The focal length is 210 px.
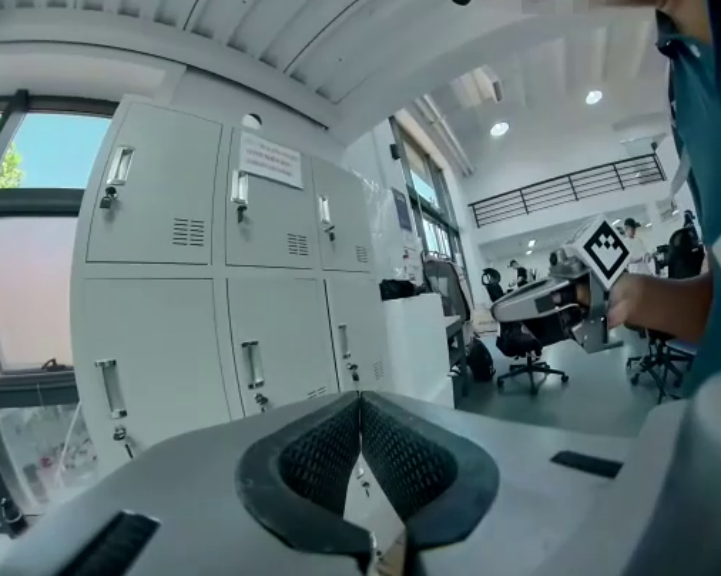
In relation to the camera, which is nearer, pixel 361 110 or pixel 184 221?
pixel 184 221

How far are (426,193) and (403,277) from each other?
3.765 m

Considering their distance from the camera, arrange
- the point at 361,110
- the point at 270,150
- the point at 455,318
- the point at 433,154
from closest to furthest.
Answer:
the point at 270,150
the point at 361,110
the point at 455,318
the point at 433,154

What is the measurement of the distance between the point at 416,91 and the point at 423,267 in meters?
1.747

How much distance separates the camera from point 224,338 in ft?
1.390

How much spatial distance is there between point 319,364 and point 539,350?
2178 mm

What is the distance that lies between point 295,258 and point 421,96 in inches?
65.90

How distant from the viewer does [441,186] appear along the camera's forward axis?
5.270m

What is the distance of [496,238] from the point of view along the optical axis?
18.659 ft

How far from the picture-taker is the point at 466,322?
7.742ft

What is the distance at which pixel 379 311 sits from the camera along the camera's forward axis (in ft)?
2.869

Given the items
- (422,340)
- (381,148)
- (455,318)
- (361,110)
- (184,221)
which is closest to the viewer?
(184,221)

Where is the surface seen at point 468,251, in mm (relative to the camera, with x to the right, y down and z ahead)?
(2885, -978, 5392)

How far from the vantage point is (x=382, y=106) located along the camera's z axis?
54.97 inches

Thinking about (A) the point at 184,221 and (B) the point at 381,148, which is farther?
(B) the point at 381,148

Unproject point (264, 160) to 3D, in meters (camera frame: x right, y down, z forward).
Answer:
(-0.294, -0.392, 0.571)

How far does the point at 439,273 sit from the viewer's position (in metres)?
2.438

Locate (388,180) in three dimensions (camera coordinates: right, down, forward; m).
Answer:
(0.306, -1.183, 2.209)

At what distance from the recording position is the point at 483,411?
1.525 m

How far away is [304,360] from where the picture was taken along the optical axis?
56.7 cm

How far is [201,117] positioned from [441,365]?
148.0 centimetres

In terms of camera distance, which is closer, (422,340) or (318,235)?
(318,235)

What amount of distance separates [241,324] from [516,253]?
7.151m
